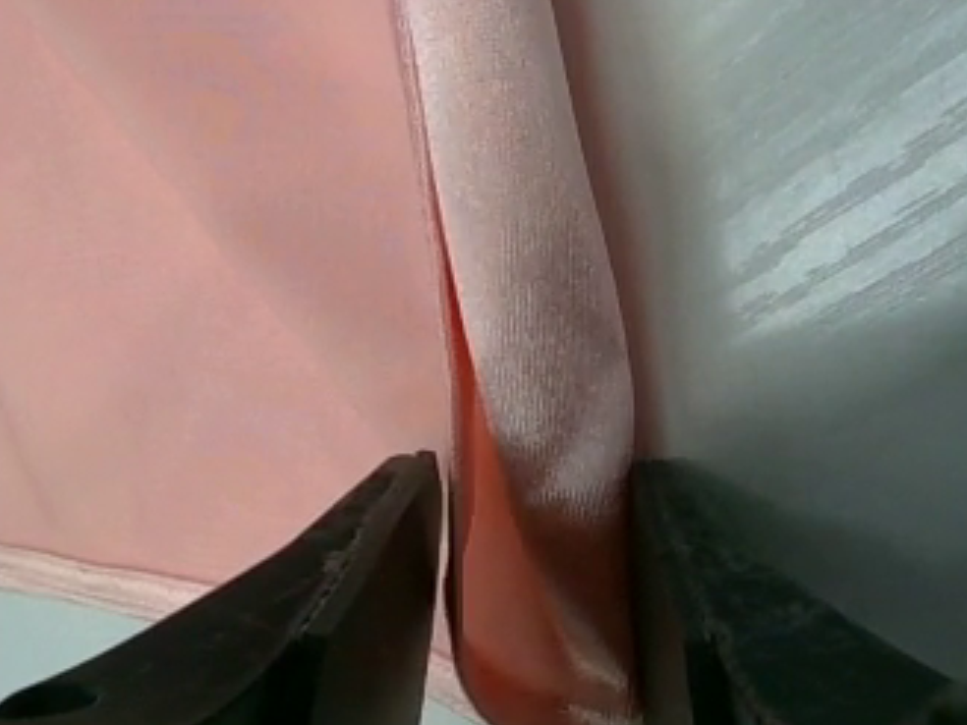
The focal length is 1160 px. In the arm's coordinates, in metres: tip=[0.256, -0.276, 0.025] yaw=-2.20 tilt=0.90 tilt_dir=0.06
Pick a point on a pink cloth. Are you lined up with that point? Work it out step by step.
Pink cloth: pixel (199, 154)
Going straight down, the gripper lands at: (532, 480)
Error right in the picture ~ -0.075 m
Error up in the picture ~ 0.038 m
Picture right, in the arm's axes = (cos(yaw), sin(yaw)) = (cos(-2.20), sin(-2.20)) = (-0.589, -0.808)
Picture up, in the arm's axes = (-sin(yaw), cos(yaw)) = (0.808, -0.589)
Move = error right * picture right + error up * picture up = -0.075 * (-0.589, -0.808) + 0.038 * (0.808, -0.589) = (0.075, 0.038) m
Target = tip + move = (0.256, -0.276) + (0.075, 0.038) = (0.331, -0.238) m
Length of the move = sqrt(0.075**2 + 0.038**2) = 0.084 m
Lined up (within 0.02 m)? 0.084 >= 0.02, so no
